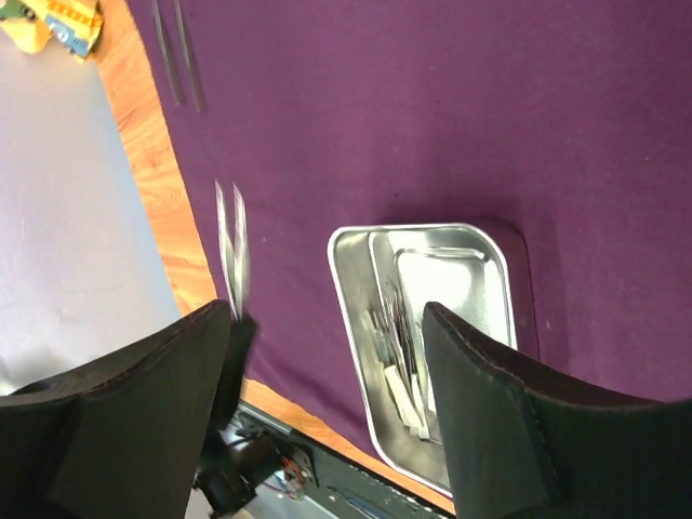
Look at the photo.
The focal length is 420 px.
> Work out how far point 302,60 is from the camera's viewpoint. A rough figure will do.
15 in
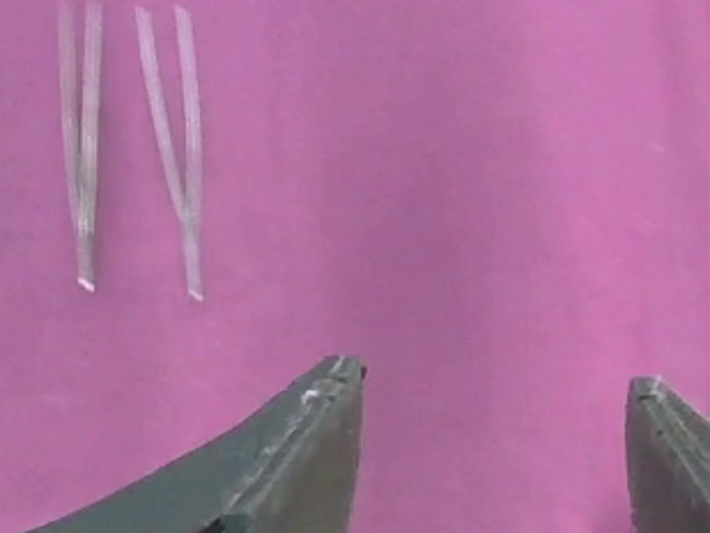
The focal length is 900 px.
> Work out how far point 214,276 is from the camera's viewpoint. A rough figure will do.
16 in
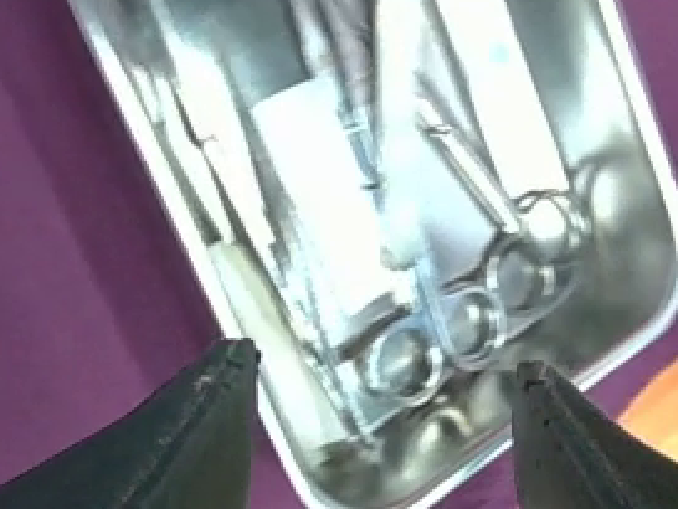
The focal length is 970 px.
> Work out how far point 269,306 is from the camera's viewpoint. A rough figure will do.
11 in
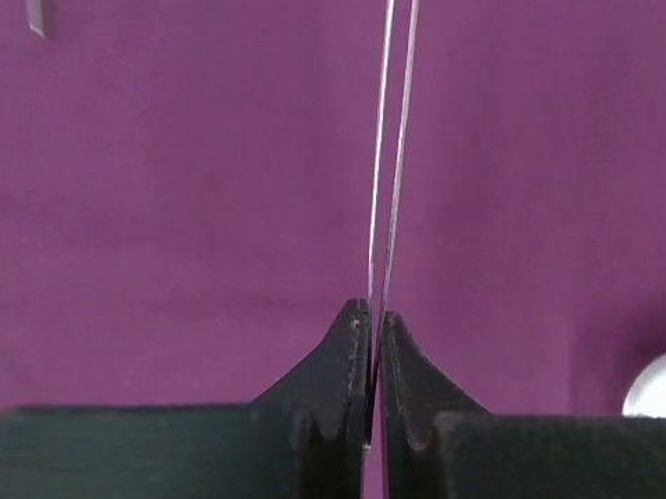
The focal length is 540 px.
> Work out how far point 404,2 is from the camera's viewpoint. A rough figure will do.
10 in
